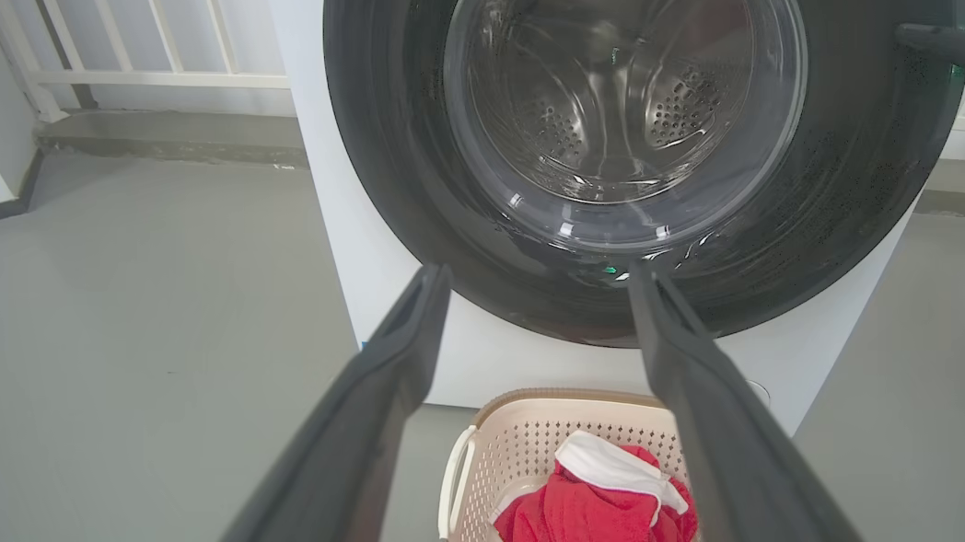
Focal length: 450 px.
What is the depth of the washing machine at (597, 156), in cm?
39.1
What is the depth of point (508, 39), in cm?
41.5
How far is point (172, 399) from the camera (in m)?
0.67
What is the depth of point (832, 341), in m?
0.51
